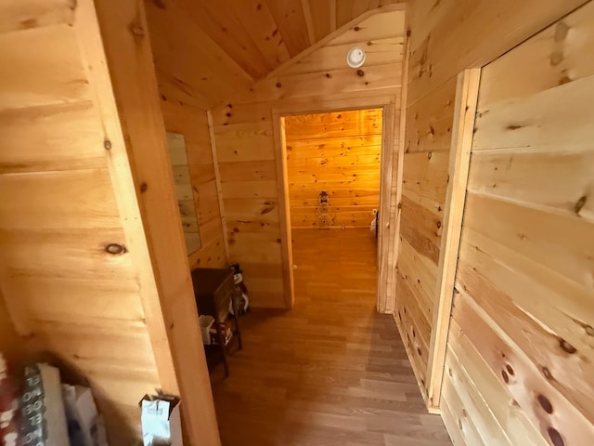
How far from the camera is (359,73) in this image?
6.33 ft

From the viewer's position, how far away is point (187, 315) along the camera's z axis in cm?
87

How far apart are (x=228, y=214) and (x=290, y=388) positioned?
150 centimetres

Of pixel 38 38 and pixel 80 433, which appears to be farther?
pixel 80 433

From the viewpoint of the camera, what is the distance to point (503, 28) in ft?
2.78

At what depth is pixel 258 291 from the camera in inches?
102

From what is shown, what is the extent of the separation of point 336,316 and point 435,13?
227 centimetres

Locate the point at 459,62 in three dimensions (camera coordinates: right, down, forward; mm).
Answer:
(704, -692, 1116)

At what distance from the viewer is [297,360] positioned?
1946mm

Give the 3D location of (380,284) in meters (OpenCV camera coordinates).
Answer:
(0.78, 0.57, 2.39)

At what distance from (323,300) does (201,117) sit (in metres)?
2.06

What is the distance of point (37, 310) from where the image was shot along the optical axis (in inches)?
33.2

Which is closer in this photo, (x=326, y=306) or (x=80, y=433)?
(x=80, y=433)

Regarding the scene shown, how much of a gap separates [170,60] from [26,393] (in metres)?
1.47

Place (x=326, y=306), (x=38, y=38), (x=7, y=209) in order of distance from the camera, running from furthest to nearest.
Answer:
1. (x=326, y=306)
2. (x=7, y=209)
3. (x=38, y=38)

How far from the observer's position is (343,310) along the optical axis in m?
2.51

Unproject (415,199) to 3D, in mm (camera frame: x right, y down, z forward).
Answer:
(803, -161, 1752)

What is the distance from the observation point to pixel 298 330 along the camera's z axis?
2273 millimetres

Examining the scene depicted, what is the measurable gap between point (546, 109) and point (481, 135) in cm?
30

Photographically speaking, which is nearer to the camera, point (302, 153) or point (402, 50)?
point (402, 50)

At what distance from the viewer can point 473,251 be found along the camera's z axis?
1.07 m

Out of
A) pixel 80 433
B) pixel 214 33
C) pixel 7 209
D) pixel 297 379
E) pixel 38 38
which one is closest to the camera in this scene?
pixel 38 38

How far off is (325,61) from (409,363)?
231 centimetres
